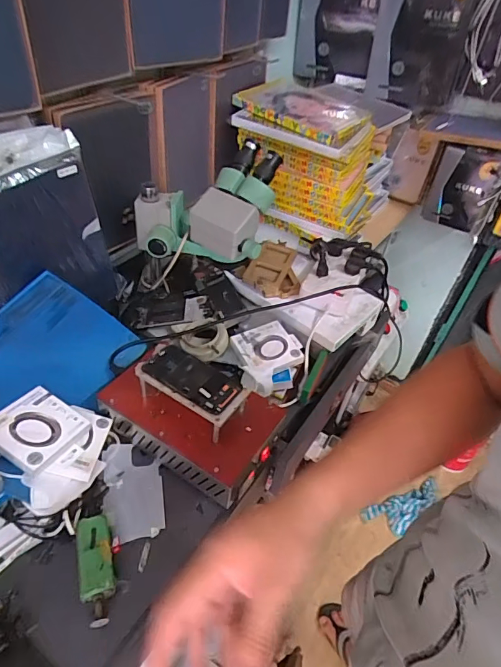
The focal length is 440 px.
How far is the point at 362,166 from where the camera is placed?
41.92 inches

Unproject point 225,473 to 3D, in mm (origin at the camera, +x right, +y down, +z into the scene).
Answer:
(-34, 197, 612)

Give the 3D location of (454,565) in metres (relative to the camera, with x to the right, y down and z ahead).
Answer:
(0.142, 0.161, 0.303)

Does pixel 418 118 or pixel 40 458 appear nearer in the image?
pixel 40 458

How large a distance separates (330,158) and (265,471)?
662mm

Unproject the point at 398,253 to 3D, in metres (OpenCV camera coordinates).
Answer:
(0.489, -0.266, 1.440)

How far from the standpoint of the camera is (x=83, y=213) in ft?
2.352

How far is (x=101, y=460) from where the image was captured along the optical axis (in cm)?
67.3

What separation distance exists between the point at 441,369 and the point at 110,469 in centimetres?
50.6

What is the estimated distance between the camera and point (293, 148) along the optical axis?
98.8 centimetres

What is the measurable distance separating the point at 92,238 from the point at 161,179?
519 mm

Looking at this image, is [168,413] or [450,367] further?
[168,413]

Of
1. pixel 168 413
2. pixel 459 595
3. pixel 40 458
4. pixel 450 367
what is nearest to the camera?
pixel 459 595

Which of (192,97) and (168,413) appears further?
(192,97)

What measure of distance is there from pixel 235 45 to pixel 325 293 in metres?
0.555

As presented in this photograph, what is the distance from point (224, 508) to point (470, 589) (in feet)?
1.408

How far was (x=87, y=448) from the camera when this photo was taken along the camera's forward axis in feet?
2.129

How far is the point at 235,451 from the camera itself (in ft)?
2.110

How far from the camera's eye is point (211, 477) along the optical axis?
0.617 meters

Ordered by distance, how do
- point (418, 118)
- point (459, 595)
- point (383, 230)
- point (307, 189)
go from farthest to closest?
point (383, 230) > point (418, 118) > point (307, 189) > point (459, 595)

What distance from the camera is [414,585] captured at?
343mm

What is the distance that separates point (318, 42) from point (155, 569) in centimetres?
130.6

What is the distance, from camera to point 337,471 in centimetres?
38.0
